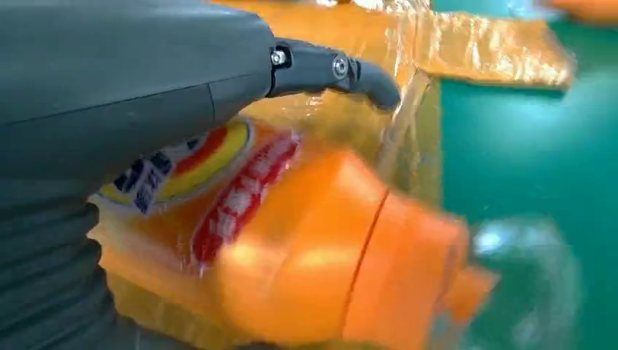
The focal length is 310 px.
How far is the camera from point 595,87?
0.184 m

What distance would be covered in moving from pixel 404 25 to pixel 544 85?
0.329 ft

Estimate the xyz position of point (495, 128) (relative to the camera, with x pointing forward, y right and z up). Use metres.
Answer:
(0.170, 0.100, 0.027)

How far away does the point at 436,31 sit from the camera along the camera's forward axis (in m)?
0.222

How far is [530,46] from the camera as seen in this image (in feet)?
0.684

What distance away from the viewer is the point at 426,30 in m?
0.223

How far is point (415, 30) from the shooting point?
0.223m

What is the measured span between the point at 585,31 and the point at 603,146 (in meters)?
0.110

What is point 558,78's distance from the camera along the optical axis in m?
0.190

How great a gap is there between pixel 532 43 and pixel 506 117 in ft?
0.258

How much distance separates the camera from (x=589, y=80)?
18.7cm

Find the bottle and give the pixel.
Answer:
(306, 255)

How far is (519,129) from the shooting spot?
0.169 meters

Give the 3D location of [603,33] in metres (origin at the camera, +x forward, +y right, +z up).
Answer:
(0.213, 0.198, 0.099)

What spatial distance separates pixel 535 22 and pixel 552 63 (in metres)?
0.046
